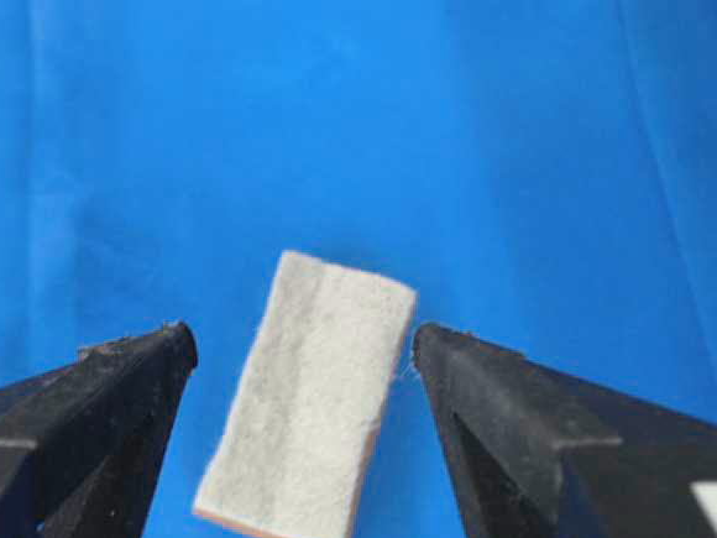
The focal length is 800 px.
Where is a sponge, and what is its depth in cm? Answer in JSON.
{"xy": [309, 400], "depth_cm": 30.2}
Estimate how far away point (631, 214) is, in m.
0.355
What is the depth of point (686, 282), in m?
0.344
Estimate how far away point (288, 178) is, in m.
0.364
